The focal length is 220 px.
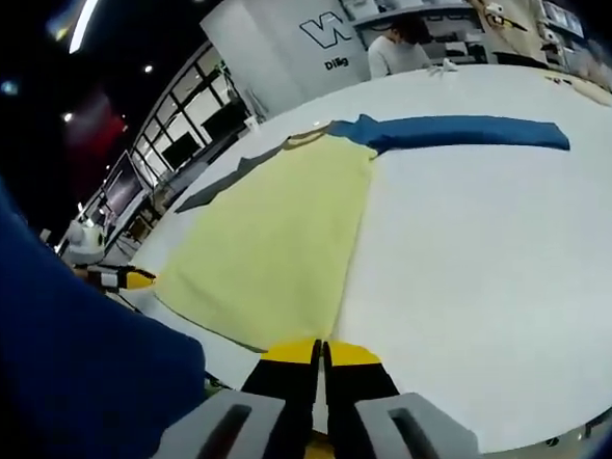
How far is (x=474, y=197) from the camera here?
15.0 cm

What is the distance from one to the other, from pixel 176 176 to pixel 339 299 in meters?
3.149

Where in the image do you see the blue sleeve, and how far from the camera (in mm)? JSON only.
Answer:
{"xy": [458, 133], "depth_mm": 212}

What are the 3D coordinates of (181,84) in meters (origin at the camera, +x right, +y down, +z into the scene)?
(-2.504, -2.904, 3.110)

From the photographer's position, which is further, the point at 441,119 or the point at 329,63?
the point at 329,63

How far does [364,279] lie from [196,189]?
30.23 inches

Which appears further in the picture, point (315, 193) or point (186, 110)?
point (186, 110)

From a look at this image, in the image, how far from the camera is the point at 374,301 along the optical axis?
5.39 inches

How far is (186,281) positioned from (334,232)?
226 millimetres

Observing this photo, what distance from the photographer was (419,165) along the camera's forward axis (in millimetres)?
218

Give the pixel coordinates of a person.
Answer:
(401, 52)

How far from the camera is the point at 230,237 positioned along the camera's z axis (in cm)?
30.2

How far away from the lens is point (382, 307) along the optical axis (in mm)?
131

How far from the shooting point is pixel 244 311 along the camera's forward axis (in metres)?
0.186

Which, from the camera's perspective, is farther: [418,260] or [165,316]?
[165,316]

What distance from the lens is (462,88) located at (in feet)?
1.155

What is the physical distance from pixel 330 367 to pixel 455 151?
0.262 meters

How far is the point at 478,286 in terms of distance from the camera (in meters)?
0.103

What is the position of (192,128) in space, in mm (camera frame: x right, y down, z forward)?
(-2435, -2183, 3869)
